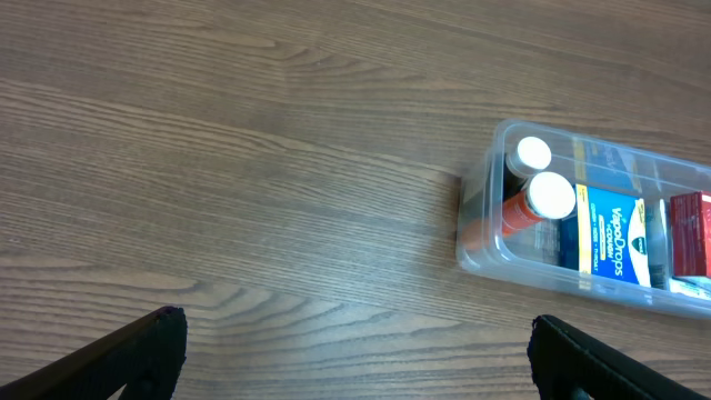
**Question:** Which way, and how far, should the hand shift sideways to be centered on the white cap at [549, 192]?
**Answer:** right by 137 mm

**Question:** how much left or right till im lined up with the small red box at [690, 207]
**Answer:** right by 333 mm

**Question:** How far does the container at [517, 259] sit to either side of the jaws?
**Answer:** right by 123 mm

**Question:** Still short of the container after the jaws advance 320 mm straight ahead? Yes or no?
**Answer:** no

